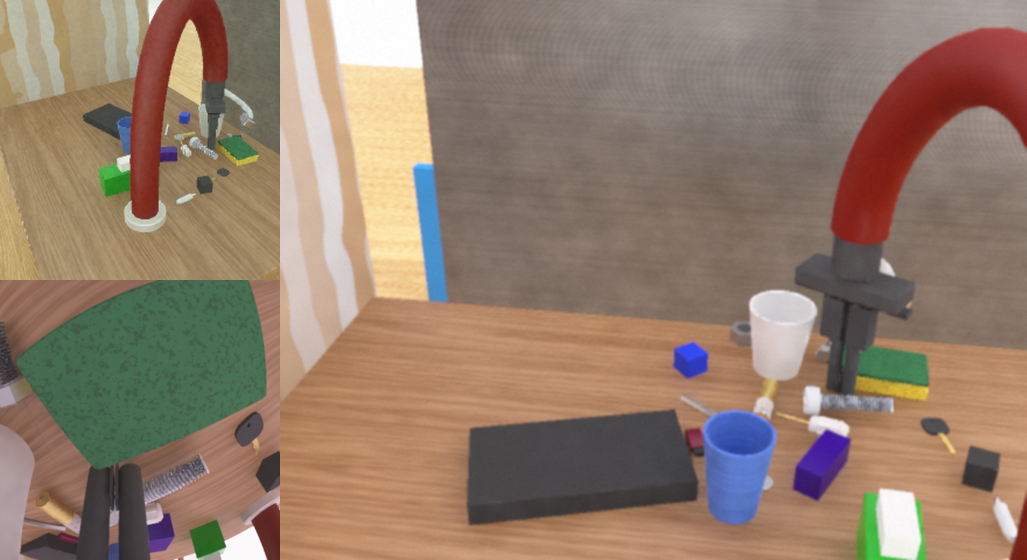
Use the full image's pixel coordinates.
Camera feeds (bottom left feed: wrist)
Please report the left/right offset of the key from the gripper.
Best guess: 10.4 cm right.
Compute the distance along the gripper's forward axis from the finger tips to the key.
1.1 cm in the pointing direction.
